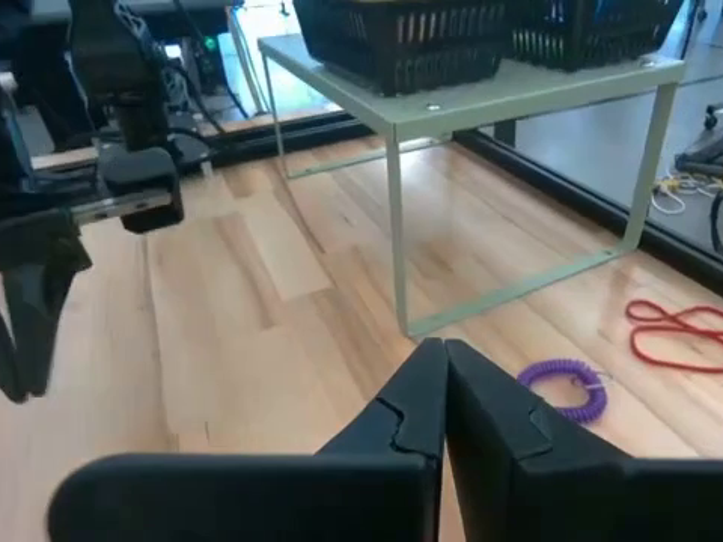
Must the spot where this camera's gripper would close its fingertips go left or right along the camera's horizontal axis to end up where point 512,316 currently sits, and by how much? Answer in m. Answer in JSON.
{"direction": "right", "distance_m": 0.091}

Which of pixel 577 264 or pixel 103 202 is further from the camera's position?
pixel 577 264

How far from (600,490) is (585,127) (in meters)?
3.385

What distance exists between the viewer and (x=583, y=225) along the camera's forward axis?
1.452 feet

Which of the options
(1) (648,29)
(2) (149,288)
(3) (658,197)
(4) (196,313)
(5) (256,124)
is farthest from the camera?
(3) (658,197)

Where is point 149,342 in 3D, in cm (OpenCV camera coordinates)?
(-15.2, 5.2, 36.5)

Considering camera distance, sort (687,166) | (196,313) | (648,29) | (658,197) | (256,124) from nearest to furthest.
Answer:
1. (648,29)
2. (196,313)
3. (256,124)
4. (658,197)
5. (687,166)

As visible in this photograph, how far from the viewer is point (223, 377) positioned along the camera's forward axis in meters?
0.328

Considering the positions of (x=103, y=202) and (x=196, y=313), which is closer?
(x=103, y=202)

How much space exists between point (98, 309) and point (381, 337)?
231 millimetres

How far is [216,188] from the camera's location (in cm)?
57.9

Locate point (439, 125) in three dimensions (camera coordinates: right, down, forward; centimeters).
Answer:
(4.4, -8.1, 26.9)

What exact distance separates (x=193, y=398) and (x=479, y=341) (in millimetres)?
190

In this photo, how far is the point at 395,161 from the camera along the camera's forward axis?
0.276 m

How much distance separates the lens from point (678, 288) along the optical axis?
354 millimetres

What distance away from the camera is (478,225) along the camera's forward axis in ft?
1.511

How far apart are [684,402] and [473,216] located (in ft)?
0.841

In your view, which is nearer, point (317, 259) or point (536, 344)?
point (536, 344)

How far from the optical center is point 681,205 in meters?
2.067

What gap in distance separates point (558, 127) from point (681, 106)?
96.6 centimetres

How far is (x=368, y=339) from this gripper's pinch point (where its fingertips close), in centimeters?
23.9

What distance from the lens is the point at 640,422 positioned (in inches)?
10.37

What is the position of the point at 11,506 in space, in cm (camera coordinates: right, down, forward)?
(-18.1, 12.2, 26.7)

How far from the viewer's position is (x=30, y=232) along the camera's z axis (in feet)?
0.755

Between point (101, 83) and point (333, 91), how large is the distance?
0.331 metres

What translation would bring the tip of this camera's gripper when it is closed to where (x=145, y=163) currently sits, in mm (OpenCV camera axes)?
(-130, -74, 151)

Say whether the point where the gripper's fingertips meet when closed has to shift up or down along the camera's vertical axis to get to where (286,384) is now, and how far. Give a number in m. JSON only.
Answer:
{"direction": "down", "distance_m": 0.054}
